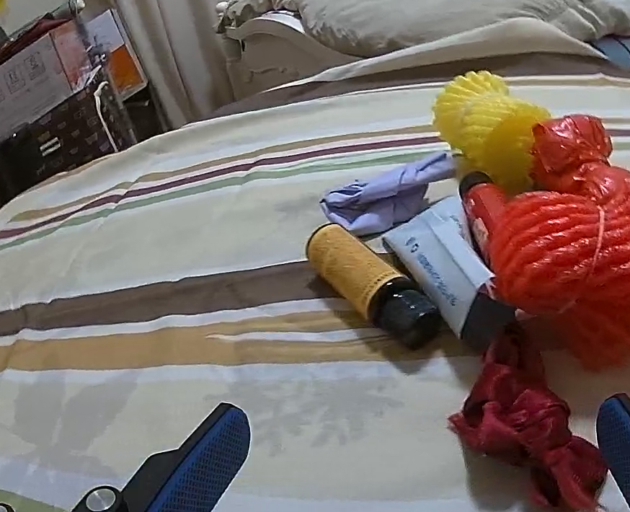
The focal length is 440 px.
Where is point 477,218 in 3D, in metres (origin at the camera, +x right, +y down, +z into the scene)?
(0.073, -0.018, 0.190)

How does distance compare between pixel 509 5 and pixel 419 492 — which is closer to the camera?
pixel 419 492

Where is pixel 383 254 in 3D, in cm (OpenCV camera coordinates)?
(3.3, -0.1, 21.3)

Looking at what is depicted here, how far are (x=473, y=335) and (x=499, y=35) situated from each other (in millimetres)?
349

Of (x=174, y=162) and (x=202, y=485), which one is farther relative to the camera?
(x=174, y=162)

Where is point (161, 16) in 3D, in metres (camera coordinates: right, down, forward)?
(-0.706, -1.001, 1.618)

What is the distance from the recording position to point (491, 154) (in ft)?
0.71

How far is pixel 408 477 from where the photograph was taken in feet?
0.42

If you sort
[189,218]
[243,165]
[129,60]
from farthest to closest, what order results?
[129,60] > [243,165] > [189,218]

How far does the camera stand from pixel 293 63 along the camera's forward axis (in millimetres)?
1018

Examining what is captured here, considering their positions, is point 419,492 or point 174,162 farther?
point 174,162

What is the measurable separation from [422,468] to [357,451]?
2.3 centimetres

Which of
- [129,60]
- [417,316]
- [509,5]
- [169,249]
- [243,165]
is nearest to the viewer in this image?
[417,316]

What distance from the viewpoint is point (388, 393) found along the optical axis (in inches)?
6.15

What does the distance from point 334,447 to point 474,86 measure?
21.3 centimetres

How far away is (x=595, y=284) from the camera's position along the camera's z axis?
0.376ft

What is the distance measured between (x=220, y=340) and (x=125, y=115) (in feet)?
5.24

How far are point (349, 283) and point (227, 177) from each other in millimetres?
181

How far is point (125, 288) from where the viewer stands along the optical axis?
0.26 m

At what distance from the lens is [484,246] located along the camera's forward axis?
0.17m

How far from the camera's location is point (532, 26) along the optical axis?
0.36 m

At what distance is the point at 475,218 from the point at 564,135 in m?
0.06

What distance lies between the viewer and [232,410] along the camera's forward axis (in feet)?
0.35
